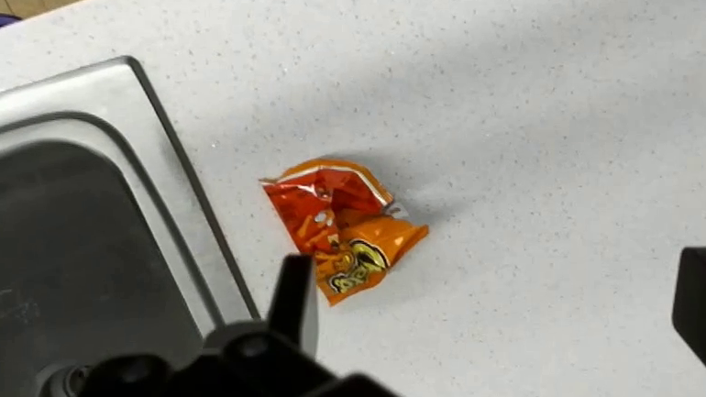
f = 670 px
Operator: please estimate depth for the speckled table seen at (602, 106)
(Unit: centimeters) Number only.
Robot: 54.7
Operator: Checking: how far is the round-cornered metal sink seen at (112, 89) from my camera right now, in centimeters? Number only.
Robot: 48.0
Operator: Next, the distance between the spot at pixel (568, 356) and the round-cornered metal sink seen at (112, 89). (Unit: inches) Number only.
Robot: 18.1
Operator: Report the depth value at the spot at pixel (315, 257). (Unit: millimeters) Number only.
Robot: 516
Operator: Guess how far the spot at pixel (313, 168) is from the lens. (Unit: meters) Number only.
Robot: 0.501
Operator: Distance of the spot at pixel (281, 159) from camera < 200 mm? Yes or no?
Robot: no
